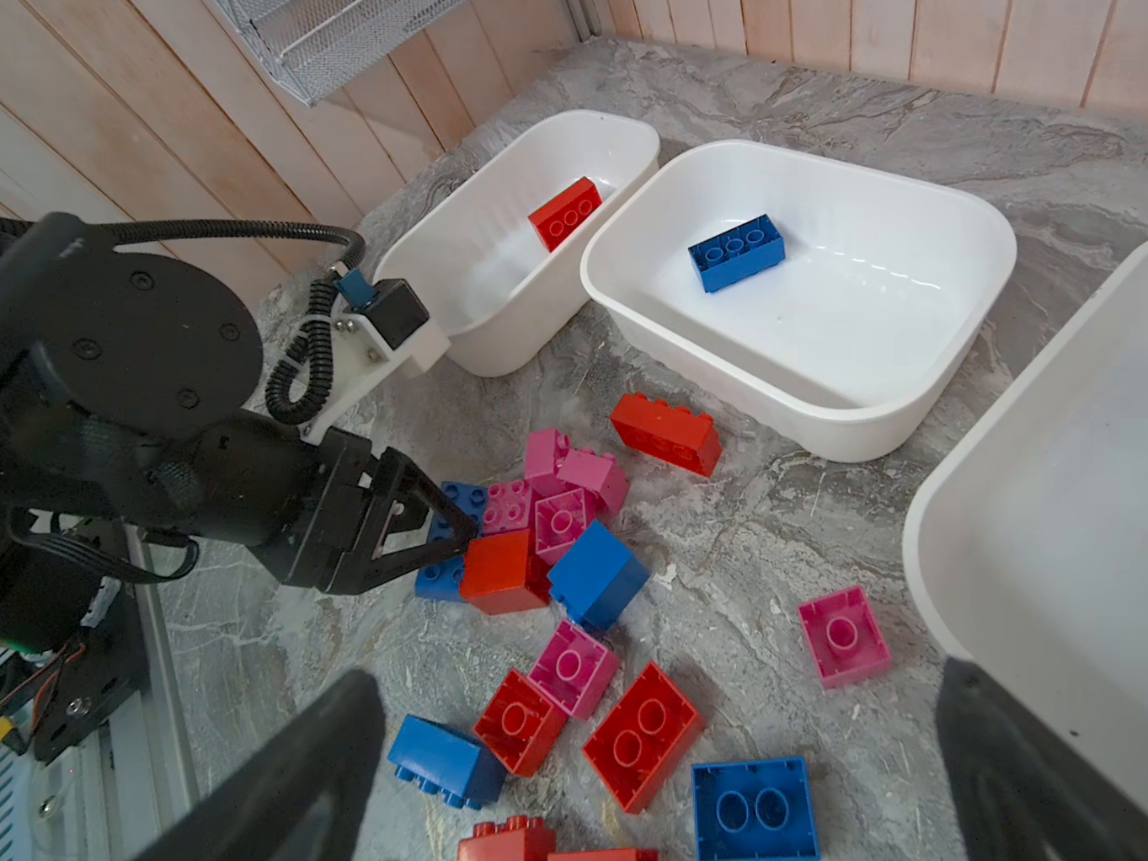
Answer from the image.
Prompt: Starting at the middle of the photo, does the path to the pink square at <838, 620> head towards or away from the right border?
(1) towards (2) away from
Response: (1) towards

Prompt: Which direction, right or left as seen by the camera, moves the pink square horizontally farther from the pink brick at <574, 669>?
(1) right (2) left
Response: (1) right

